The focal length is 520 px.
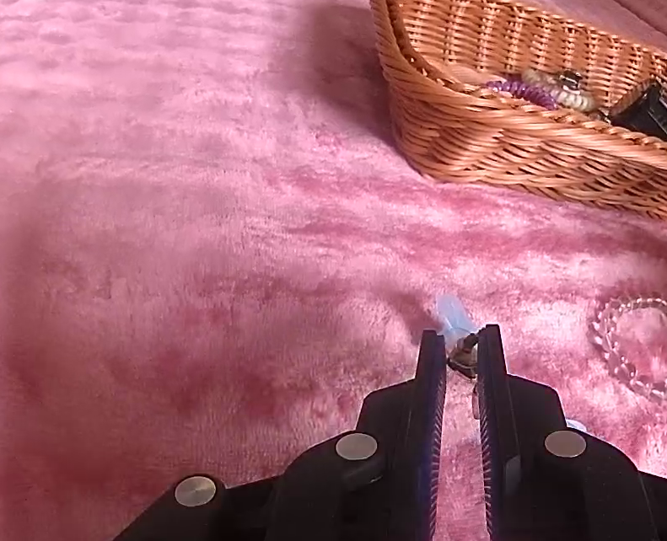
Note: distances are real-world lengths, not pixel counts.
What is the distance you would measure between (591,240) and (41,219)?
9.84 inches

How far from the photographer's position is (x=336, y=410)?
0.151 metres

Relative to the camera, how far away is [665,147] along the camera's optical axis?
208 mm

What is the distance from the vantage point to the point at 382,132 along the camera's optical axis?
0.261 meters

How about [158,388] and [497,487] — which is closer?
[497,487]

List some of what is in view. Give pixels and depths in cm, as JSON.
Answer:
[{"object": "pink blanket", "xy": [83, 166], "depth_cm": 19.7}]

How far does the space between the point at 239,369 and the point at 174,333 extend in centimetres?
2.4

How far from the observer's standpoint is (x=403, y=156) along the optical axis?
0.252 m

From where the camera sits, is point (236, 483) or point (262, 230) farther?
point (262, 230)

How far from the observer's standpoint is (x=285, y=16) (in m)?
0.343

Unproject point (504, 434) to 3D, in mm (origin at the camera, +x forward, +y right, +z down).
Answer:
(79, 27, 27)

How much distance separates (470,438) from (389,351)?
39 mm

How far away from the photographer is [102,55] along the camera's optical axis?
0.258 metres

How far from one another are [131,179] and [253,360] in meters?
0.095

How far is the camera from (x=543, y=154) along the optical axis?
21.9 centimetres

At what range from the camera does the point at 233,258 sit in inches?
7.20

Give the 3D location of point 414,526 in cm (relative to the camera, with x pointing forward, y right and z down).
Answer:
(6.7, 1.0, 3.7)

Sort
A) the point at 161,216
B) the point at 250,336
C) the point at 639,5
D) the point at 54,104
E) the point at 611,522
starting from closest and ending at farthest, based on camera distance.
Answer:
1. the point at 611,522
2. the point at 250,336
3. the point at 161,216
4. the point at 54,104
5. the point at 639,5
